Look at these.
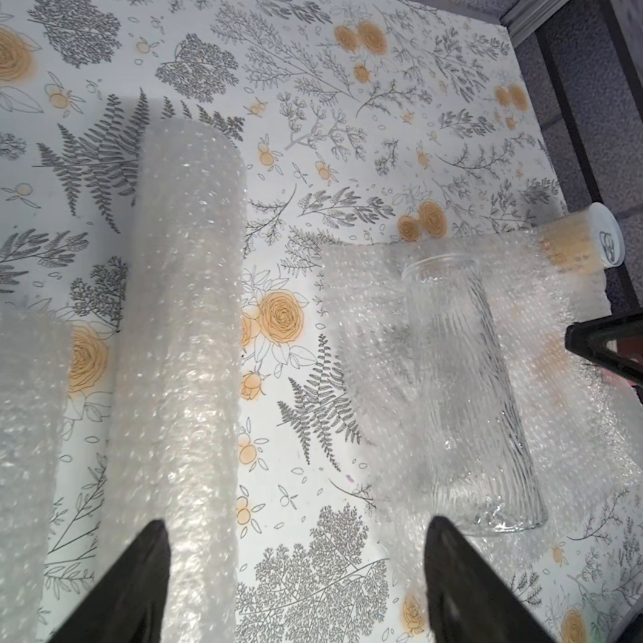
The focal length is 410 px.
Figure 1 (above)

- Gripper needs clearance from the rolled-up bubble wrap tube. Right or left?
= right
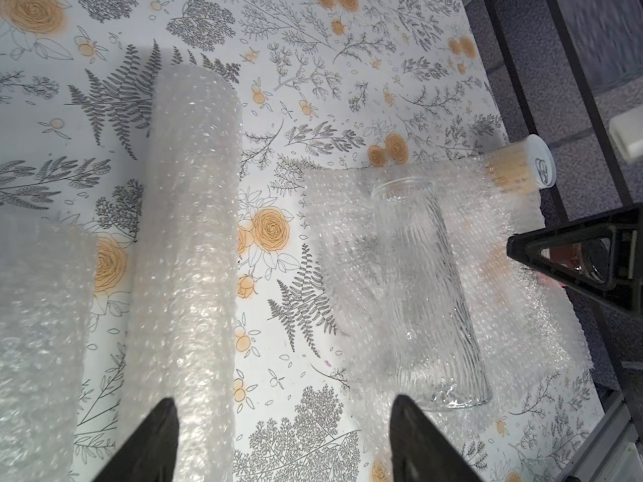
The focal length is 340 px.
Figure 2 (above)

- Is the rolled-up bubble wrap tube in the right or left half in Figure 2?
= left
